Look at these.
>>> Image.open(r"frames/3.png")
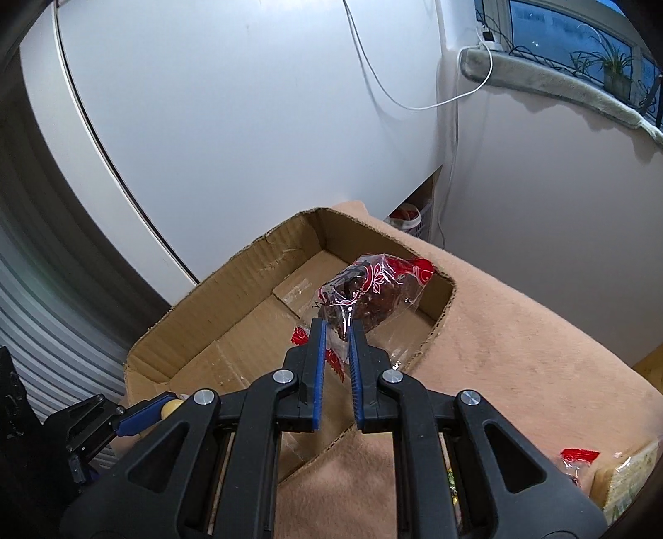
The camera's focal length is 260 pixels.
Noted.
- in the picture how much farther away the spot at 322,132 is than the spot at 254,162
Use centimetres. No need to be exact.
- 4 cm
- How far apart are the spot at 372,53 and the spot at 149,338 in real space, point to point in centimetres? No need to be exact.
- 45 cm
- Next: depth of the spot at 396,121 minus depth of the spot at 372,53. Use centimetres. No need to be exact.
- 11 cm
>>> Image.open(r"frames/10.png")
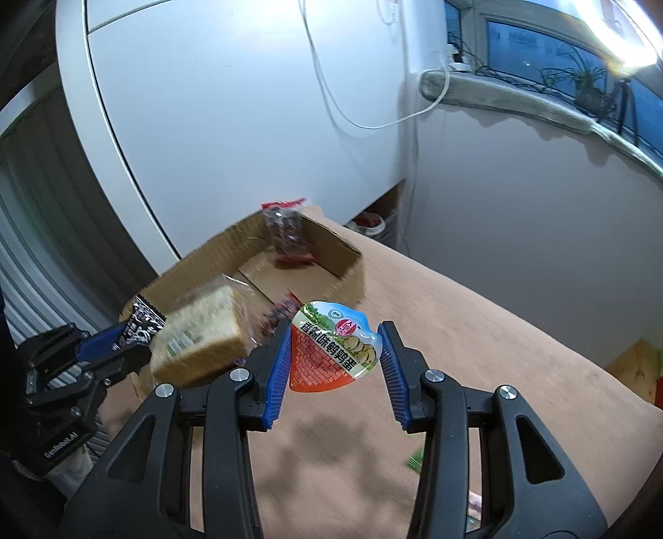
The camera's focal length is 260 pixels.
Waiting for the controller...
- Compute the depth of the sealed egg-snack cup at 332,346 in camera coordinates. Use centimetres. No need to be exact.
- 11 cm
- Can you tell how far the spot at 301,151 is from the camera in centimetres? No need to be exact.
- 40 cm
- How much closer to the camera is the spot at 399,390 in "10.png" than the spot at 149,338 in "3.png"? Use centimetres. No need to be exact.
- 11 cm
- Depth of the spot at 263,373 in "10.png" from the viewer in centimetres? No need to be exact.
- 8 cm
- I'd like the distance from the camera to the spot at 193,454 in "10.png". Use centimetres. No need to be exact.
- 17 cm
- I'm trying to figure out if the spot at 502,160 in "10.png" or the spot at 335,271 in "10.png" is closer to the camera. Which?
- the spot at 335,271 in "10.png"
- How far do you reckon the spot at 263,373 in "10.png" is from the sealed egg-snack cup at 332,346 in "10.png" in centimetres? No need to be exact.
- 4 cm
